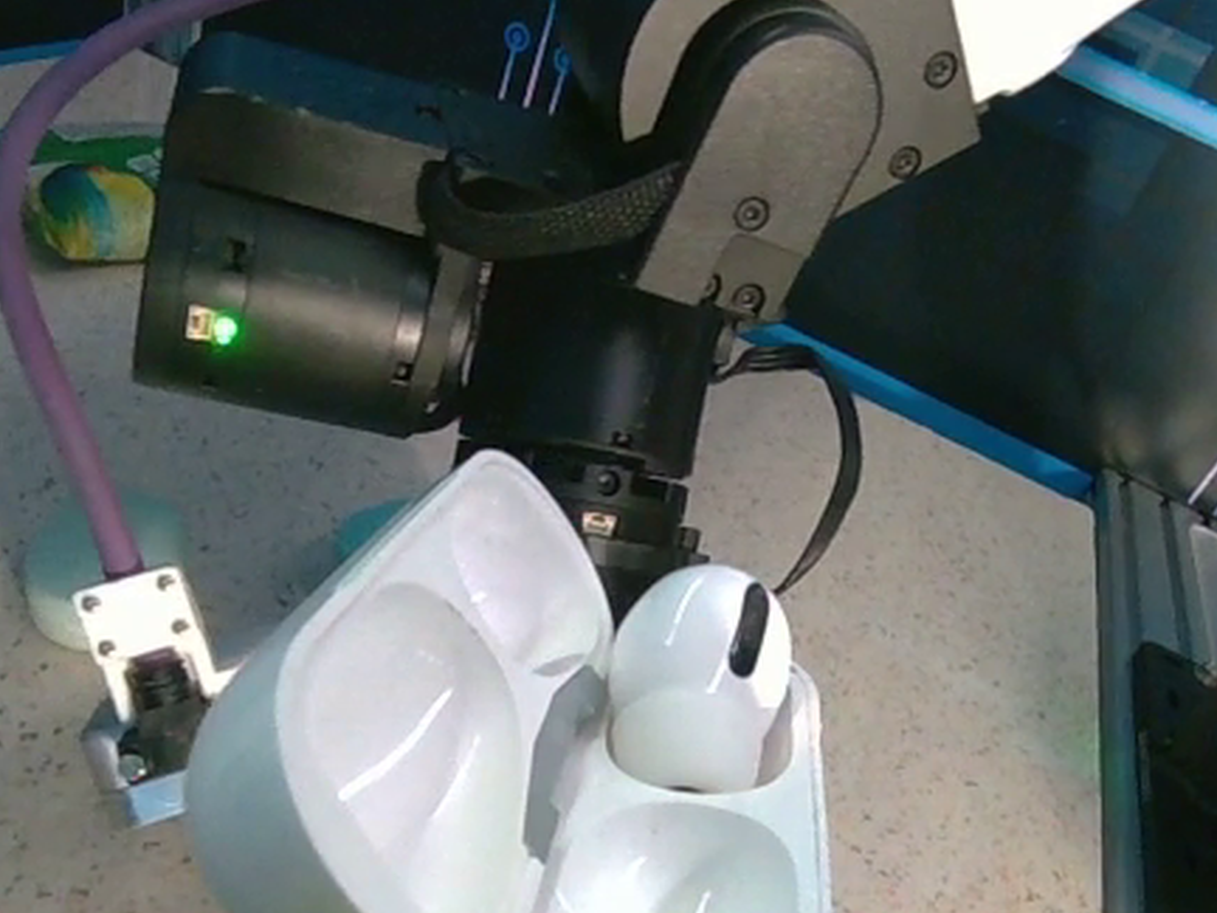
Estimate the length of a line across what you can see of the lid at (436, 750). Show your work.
Actual size ≈ 2.1 cm
Endpoints: (296, 610), (525, 839)
Size in the image = √((525 − 296)² + (839 − 610)²) = 324 px
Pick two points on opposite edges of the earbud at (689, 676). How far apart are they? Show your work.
Actual size ≈ 1.5 cm
Endpoints: (609, 668), (786, 686)
Size in the image = √((786 − 609)² + (686 − 668)²) = 178 px
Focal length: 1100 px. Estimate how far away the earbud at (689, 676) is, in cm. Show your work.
Distance = focal length × actual size / size in the image = 1100 × 1.5 / 178 = 9.3 cm
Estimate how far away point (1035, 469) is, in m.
0.734
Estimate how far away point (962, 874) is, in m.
0.401
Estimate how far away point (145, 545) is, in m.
0.353
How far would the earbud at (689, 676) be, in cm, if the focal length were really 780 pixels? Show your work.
Distance = focal length × actual size / size in the image = 780 × 1.5 / 178 = 6.6 cm
